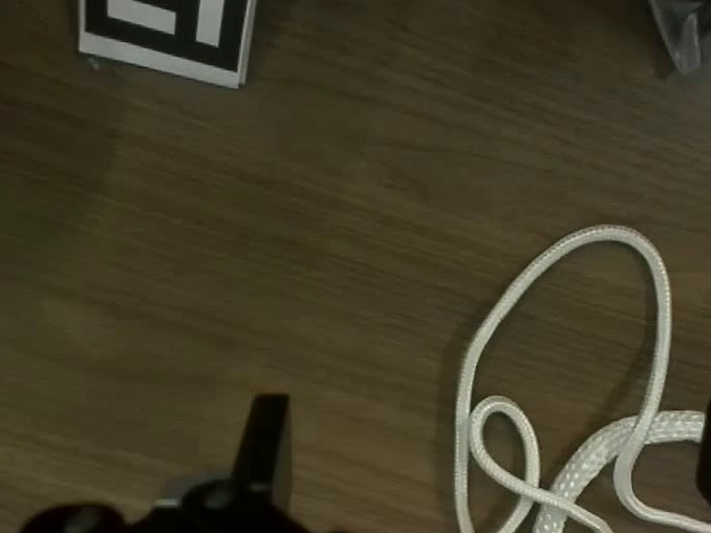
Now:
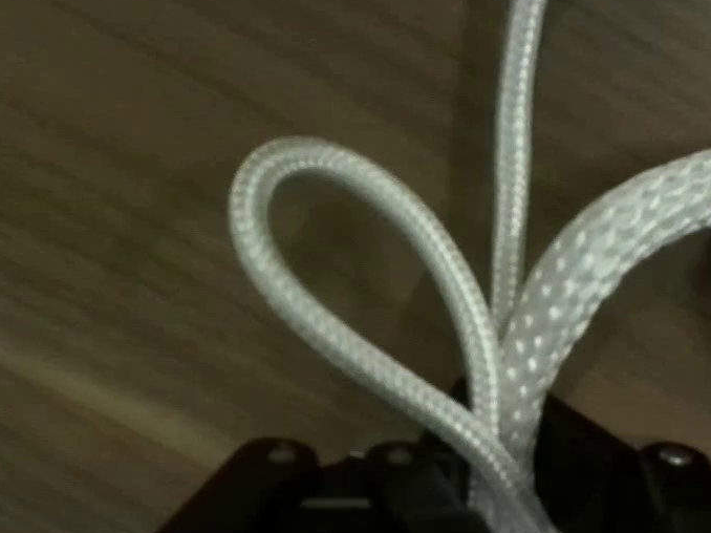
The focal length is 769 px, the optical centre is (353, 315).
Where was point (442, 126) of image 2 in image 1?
[433, 410]
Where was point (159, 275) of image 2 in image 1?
[319, 490]
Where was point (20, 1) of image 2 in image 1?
[247, 394]
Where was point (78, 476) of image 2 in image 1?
out of view
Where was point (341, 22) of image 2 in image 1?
[382, 378]
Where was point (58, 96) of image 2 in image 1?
hidden
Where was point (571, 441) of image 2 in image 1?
on the gripper
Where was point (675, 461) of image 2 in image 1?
on the gripper
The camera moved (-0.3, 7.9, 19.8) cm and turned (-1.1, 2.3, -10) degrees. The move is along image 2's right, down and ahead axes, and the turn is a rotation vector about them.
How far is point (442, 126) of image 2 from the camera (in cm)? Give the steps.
Match in image 1: (433, 410)
Lens distortion: small
Without the rotation = (433, 410) rotated by (1.1, -2.3, 10) degrees = (386, 405)
Shift in y = 405 − 126 = 279 px
Pixels from centre = 405 − 315 = 90 px
Depth = (focal length × move down − pixels from centre × move ahead) / shift = (769 × 7.9 − 90 × 19.8) / 279 = (6075.1 − 1782) / 279 = 4293.1 / 279 = 15.4 cm
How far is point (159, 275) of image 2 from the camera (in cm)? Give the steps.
Match in image 1: (319, 490)
Lens distortion: small
Without the rotation = (319, 490) rotated by (1.1, -2.3, 10) degrees = (260, 464)
Shift in y = 464 − 275 = 189 px
Pixels from centre = 464 − 315 = 149 px
Depth = (focal length × move down − pixels from centre × move ahead) / shift = (769 × 7.9 − 149 × 19.8) / 189 = (6075.1 − 2950.2) / 189 = 3124.9 / 189 = 16.5 cm
